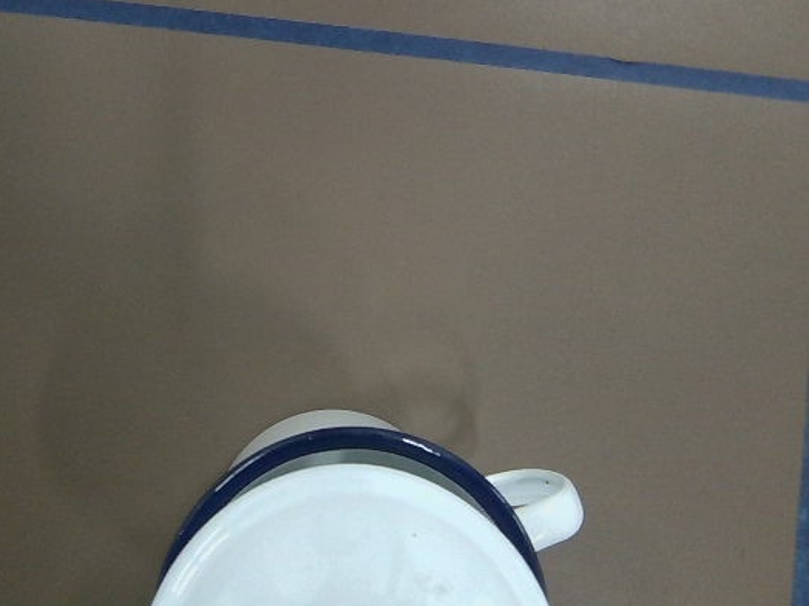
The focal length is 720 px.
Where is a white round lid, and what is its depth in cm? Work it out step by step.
Location: (354, 557)
Endpoints: (176, 558), (522, 558)
Span in pixels = 522 - 176 = 346 px
Actual span ≈ 8.2 cm
Distance = focal length * actual span / span in pixels = 720 * 8.2 / 346 = 17.1 cm
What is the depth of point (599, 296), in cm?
30.9
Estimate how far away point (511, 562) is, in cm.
16.9
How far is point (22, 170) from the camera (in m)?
0.30
